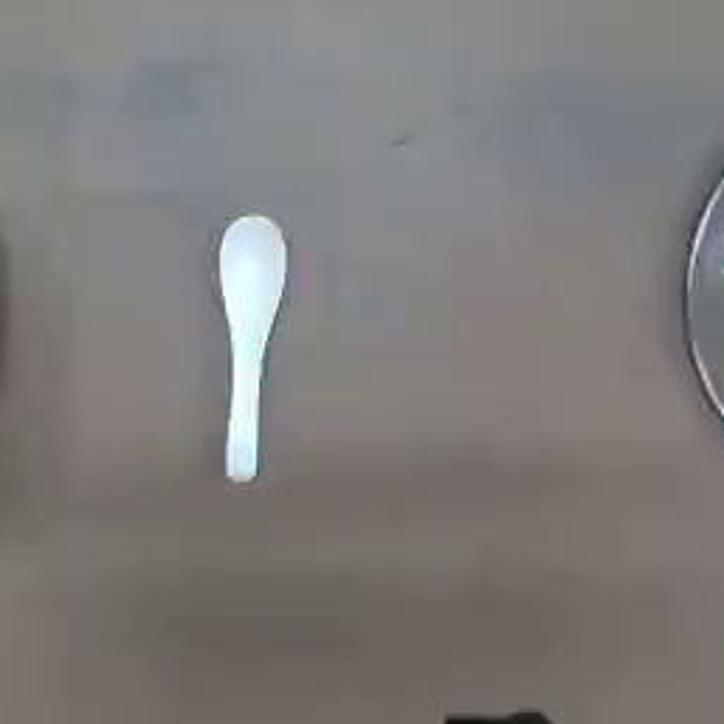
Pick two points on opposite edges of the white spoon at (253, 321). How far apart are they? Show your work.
Physical size ≈ 14.3 cm
Edges: (253, 215), (253, 474)
Size in the image = 474 - 215 = 259 px
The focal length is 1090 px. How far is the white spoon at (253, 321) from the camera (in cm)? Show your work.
Distance from the camera = focal length · physical size / size in the image = 1090 · 14.3 / 259 = 60.2 cm
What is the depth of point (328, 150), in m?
0.589
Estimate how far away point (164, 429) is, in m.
0.611
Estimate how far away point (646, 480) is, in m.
0.610
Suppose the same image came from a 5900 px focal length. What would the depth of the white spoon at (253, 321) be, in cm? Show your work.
Distance from the camera = focal length · physical size / size in the image = 5900 · 14.3 / 259 = 325.8 cm
